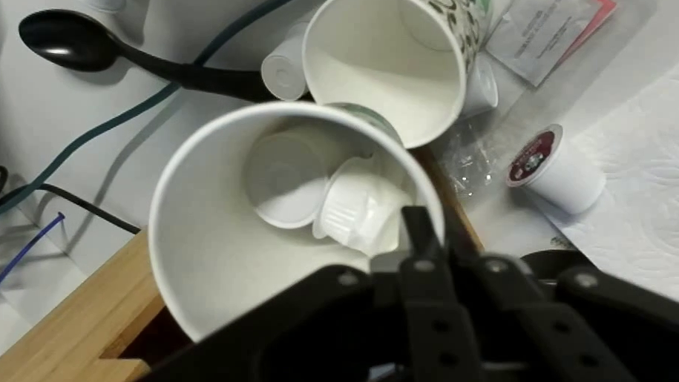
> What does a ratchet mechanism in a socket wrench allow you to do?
It lets you keep turning a fastener in one direction by swinging the handle back and forth without removing the wrench.
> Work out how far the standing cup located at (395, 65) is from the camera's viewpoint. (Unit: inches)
11.6 inches
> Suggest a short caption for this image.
Gripper above a cluttered white surface
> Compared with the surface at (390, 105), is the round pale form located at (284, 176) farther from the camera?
no
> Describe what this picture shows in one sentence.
A black gripper is at the rim of a white cup with small white containers inside, surrounded by another cup, a black spoon, cables and packets.
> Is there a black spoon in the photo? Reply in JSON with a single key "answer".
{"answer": "yes"}
